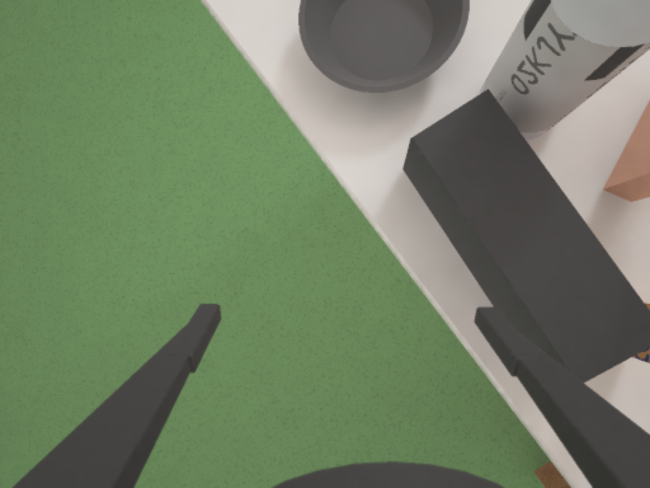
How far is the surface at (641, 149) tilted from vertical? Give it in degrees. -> 0
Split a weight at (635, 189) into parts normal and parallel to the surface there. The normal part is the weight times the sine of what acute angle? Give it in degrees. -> 0
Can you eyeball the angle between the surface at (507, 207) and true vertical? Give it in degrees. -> 90
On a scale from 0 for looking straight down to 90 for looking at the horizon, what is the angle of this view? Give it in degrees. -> 9
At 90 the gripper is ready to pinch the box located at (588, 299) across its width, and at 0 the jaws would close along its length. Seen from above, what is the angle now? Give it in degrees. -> 58
